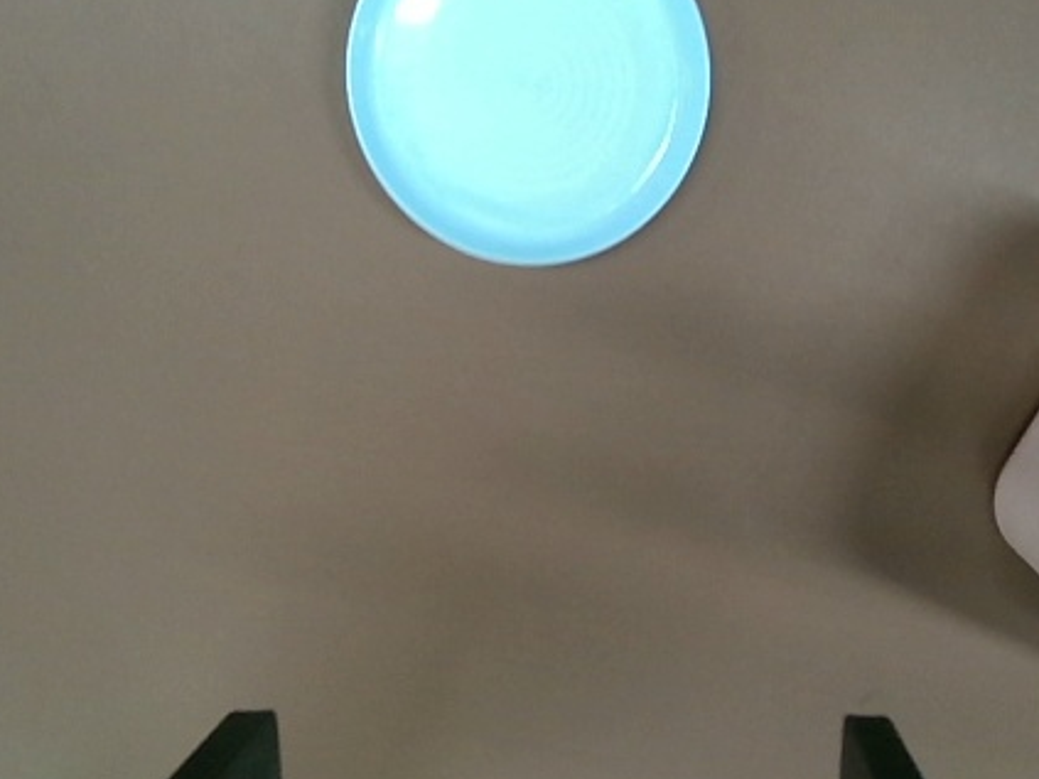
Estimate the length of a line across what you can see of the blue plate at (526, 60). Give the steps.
Actual span ≈ 18.5 cm
Opposite edges: (347, 73), (708, 73)
Apparent span = 708 − 347 = 361 px
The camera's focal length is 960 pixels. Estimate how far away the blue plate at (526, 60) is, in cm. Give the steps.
Depth = focal length × actual span / apparent span = 960 × 18.5 / 361 = 49.2 cm
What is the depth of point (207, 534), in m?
0.556
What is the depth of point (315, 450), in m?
0.549
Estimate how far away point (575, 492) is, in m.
0.578
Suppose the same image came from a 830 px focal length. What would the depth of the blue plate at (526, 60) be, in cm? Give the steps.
Depth = focal length × actual span / apparent span = 830 × 18.5 / 361 = 42.5 cm
